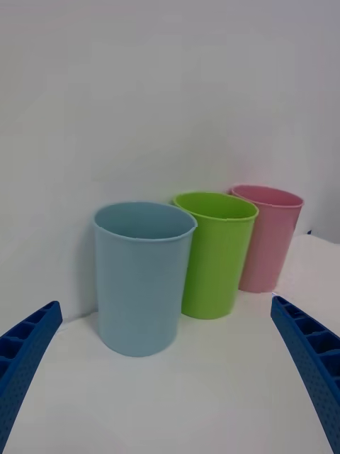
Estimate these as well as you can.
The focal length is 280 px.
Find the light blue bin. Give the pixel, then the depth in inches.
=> 142,277, 15.7 inches
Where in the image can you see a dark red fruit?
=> I'd need a view that shows the dark red fruit, and this one doesn't.
